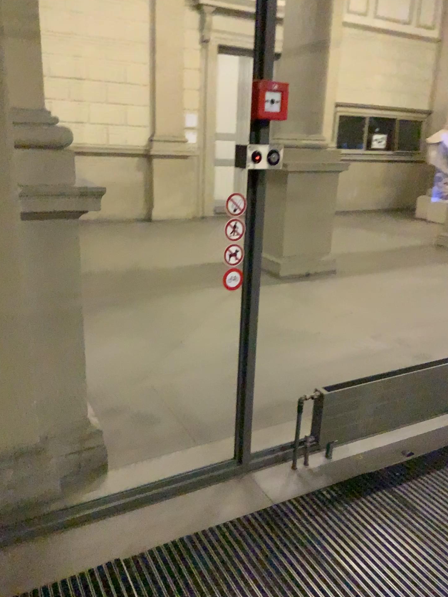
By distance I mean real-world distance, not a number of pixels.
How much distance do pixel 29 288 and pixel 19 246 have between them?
177 mm

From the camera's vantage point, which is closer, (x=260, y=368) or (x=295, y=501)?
(x=295, y=501)

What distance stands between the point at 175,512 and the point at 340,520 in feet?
2.28

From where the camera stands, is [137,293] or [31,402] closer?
[31,402]

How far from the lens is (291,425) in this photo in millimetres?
2828

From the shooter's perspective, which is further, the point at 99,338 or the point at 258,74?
the point at 99,338

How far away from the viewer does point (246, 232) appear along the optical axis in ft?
6.80

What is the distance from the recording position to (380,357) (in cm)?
374

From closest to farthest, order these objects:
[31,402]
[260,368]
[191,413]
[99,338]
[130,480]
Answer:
[31,402], [130,480], [191,413], [260,368], [99,338]

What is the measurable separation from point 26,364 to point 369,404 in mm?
1645

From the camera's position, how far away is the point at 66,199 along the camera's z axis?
77.6 inches

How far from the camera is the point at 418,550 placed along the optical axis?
1.97 metres

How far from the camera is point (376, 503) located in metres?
2.22

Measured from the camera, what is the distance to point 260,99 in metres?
1.88

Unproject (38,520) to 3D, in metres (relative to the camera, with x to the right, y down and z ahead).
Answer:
(-0.75, 0.89, 2.03)

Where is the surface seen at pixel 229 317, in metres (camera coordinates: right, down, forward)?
(0.05, 0.17, 4.48)

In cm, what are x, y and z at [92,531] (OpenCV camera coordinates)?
(-52, 93, 200)

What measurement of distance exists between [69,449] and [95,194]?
3.73ft

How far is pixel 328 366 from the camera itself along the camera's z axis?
355 cm

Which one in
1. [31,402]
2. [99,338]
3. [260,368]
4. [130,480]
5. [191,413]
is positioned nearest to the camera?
[31,402]

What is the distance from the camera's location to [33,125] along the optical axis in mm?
1902

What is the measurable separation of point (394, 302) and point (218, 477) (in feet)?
10.7

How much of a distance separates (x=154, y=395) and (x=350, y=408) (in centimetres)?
123
